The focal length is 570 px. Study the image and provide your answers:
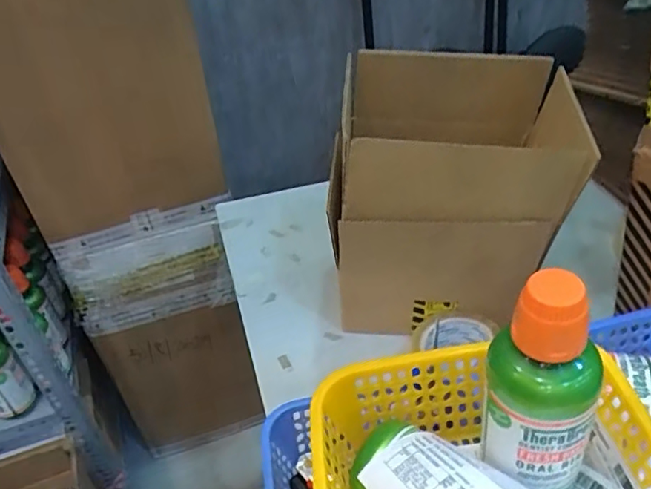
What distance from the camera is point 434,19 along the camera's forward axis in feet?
3.949

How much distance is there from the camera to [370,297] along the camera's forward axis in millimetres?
607

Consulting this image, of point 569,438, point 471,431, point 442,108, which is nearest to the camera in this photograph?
point 569,438

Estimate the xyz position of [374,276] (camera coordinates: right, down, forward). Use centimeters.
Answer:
(5.0, 3.3, 58.3)

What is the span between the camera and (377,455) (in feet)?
1.256

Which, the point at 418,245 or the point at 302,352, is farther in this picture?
the point at 302,352

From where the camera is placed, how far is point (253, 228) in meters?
0.778

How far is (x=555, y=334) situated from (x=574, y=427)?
70 mm

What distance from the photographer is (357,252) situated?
56.0 cm

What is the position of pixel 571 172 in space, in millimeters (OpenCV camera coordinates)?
(208, -61, 482)

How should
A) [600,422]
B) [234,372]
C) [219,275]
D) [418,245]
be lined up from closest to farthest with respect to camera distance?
[600,422] → [418,245] → [219,275] → [234,372]

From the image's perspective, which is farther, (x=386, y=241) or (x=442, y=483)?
(x=386, y=241)

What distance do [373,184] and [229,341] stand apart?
70.5cm

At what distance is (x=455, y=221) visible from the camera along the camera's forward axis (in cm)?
51.6

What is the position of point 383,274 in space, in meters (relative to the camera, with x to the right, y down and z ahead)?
(0.059, 0.030, 0.577)

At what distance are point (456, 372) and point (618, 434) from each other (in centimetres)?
11.6

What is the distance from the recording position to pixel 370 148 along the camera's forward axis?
1.504ft

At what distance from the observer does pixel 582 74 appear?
820 mm

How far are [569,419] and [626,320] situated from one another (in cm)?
24.1

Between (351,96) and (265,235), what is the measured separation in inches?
10.38

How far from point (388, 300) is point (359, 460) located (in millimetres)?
234

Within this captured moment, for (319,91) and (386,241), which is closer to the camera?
(386,241)

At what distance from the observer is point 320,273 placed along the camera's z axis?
0.702 metres
